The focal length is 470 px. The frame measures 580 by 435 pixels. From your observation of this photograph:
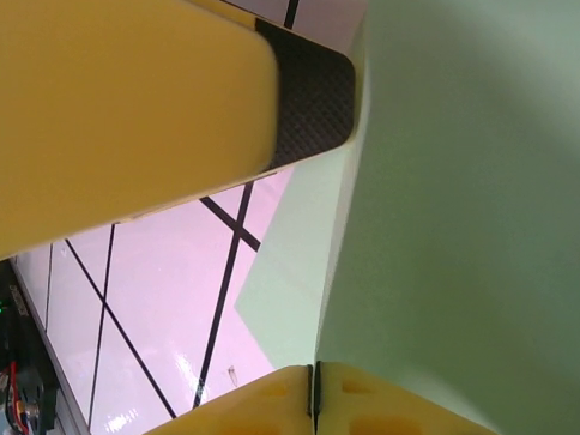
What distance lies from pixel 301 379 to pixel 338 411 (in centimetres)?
1.3

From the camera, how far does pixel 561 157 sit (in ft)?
0.27

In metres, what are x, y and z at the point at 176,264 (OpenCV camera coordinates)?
(-0.046, 0.019, 0.194)

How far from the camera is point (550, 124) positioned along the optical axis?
3.24 inches

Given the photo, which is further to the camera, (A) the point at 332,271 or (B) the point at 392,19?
(A) the point at 332,271

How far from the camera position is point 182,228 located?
0.19 m

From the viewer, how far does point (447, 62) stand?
0.10m

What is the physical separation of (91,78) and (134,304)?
20.0cm

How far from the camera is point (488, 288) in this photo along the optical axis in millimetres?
93

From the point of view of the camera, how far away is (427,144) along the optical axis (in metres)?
0.10

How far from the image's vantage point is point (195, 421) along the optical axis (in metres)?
0.07

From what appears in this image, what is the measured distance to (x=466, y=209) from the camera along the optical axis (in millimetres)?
96

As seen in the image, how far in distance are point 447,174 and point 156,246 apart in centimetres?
14.4

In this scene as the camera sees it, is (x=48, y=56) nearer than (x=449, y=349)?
Yes

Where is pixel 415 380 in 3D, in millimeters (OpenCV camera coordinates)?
(29, 38, 109)

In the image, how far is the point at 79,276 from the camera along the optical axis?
11.53 inches

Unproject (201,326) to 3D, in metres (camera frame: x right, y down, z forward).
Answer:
(-0.034, 0.042, 0.182)

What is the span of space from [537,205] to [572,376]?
0.103 feet

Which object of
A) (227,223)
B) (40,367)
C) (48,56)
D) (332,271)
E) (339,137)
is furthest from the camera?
(40,367)

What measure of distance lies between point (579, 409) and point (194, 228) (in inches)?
5.34

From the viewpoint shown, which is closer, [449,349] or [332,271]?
[449,349]

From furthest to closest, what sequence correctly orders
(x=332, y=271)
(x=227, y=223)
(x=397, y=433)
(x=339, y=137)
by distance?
(x=227, y=223) → (x=332, y=271) → (x=339, y=137) → (x=397, y=433)
